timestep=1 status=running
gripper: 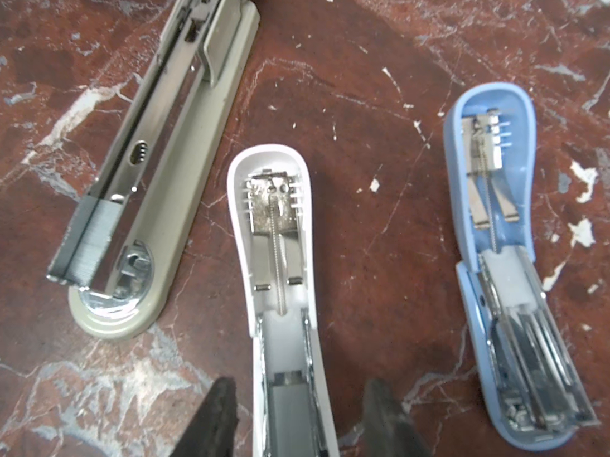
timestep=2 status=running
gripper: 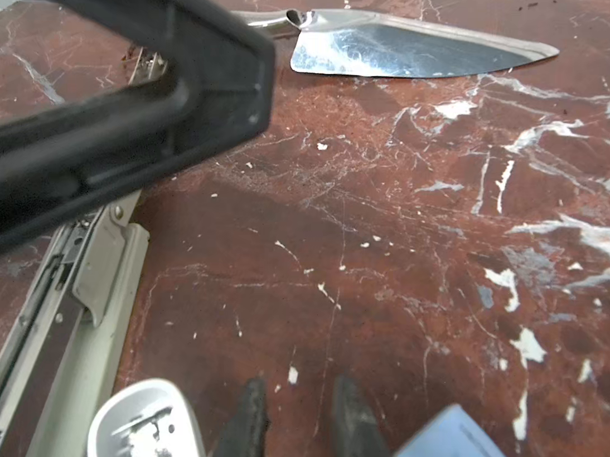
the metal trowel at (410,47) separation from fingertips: 8.2 inches
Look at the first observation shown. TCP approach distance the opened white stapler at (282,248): 1.9 inches
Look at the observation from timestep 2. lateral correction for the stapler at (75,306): left
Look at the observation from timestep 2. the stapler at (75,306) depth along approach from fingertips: 1.9 inches
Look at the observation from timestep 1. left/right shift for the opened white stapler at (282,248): 0.1 inches left
